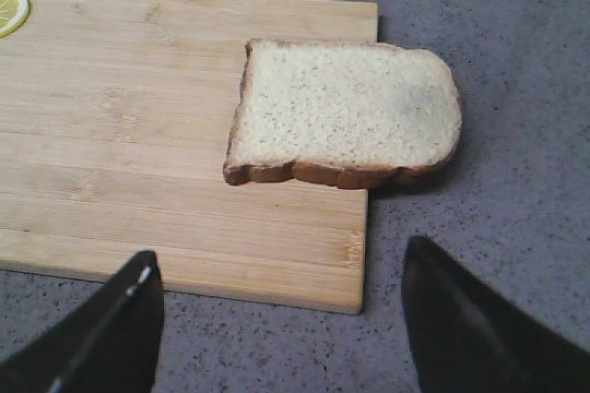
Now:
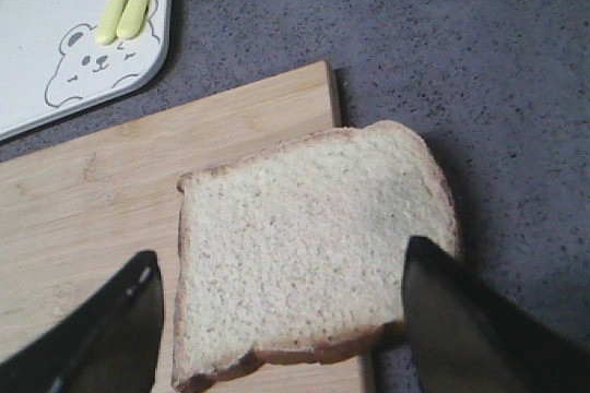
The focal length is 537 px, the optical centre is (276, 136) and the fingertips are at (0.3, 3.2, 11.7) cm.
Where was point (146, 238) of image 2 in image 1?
[200, 77]
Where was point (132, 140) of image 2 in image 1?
[197, 6]
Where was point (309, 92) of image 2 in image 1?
[360, 19]
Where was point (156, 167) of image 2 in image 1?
[218, 31]
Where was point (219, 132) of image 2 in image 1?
[278, 23]
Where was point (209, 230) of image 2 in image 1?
[270, 80]
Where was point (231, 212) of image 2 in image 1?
[290, 73]
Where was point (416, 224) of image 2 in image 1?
[433, 117]
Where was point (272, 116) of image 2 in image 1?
[326, 26]
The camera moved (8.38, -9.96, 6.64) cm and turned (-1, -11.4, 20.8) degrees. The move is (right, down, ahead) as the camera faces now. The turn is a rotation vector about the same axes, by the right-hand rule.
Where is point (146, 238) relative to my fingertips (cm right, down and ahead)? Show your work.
Match in image 1: (200, 77)
Lens distortion: small
Corrected for the turn = (200, 77) rotated by (1, 11.4, -20.8) degrees = (288, 80)
Parallax in y = 80 - 238 = -158 px
Pixels from centre = 80 - 136 = -56 px
Depth = (focal length * move down - pixels from centre * move ahead) / parallax = (537 * (-9.96) - (-56) * 6.64) / (-158) = (-5348.52 - (-371.84)) / (-158) = -4976.68 / (-158) = 31.5 cm
Right of the camera = (x - centre x) * depth / focal length = (146 - 276) * 31.5 / 537 = -7.6 cm
Down from the camera = (y - centre y) * depth / focal length = (238 - 136) * 31.5 / 537 = 6.0 cm
Offset = (right, down, depth) - fingertips = (-7.6, 6.0, 31.5) - (0.3, 3.2, 11.7) = (-7.9, 2.8, 19.8) cm
Between the fingers? no
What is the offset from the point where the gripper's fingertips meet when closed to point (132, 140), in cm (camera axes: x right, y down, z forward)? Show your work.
Match in image 1: (197, 6)
Lens distortion: small
Corrected for the turn = (197, 6) rotated by (1, 11.4, -20.8) degrees = (260, 16)
Parallax in x = 260 - 132 = 128 px
Pixels from centre = 260 - 276 = -16 px
Depth = (focal length * move right - pixels from centre * move ahead) / parallax = (537 * 8.38 - (-16) * 6.64) / 128 = (4500.06 - (-106.24)) / 128 = 4606.3 / 128 = 36.0 cm
Right of the camera = (x - centre x) * depth / focal length = (132 - 276) * 36.0 / 537 = -9.7 cm
Down from the camera = (y - centre y) * depth / focal length = (140 - 136) * 36.0 / 537 = 0.3 cm
Offset = (right, down, depth) - fingertips = (-9.7, 0.3, 36.0) - (0.3, 3.2, 11.7) = (-10.0, -2.9, 24.3) cm
Between the fingers? no
